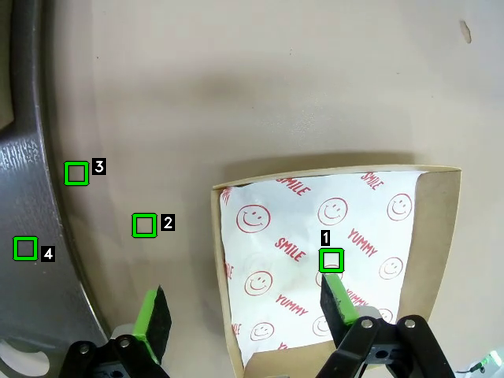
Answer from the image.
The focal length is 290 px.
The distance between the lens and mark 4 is 15.7 cm.
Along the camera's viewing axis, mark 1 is 16.9 cm out.
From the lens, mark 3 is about 14.9 cm away.
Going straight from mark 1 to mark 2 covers 11.5 cm.
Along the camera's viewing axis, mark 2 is 16.1 cm out.
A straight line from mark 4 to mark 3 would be 7.6 cm long.
